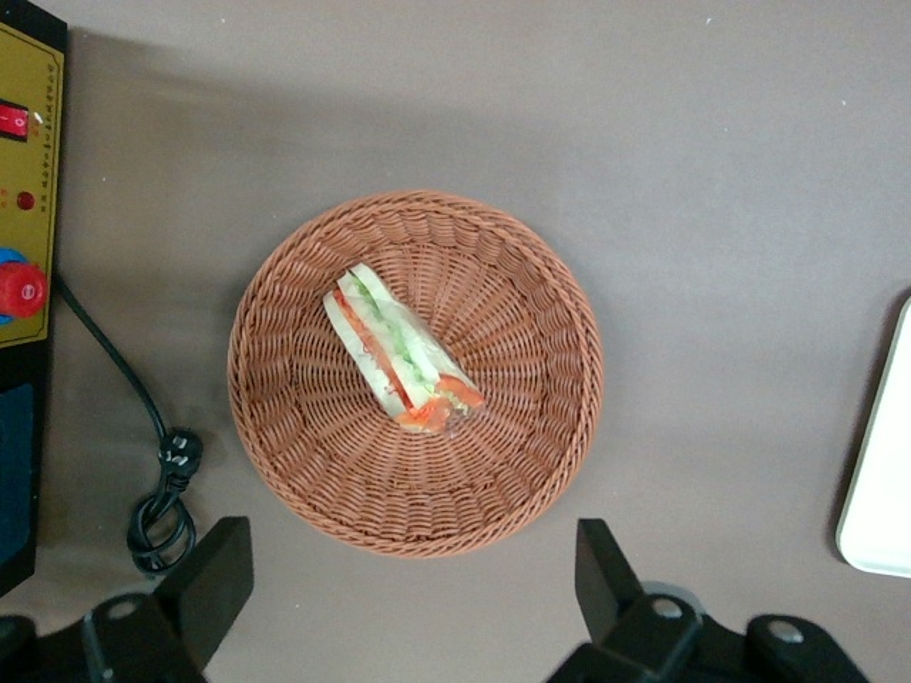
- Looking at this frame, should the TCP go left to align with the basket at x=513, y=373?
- No
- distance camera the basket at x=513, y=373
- About 466 mm
